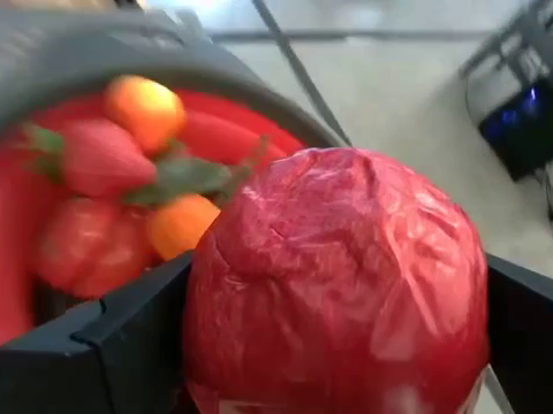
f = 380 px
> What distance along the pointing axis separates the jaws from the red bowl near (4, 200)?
Estimated 1.8in.
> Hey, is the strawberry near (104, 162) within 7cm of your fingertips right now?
No
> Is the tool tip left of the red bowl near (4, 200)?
No
